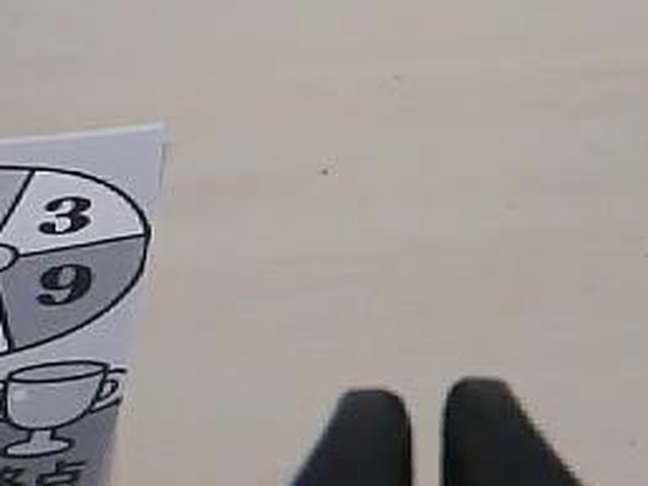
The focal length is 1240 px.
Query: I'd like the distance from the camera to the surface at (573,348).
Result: Approximately 0.397 m.
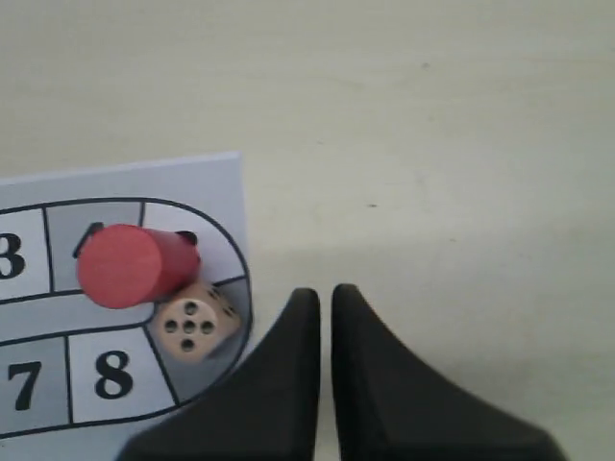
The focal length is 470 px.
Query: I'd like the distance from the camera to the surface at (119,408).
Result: Approximately 0.238 m.
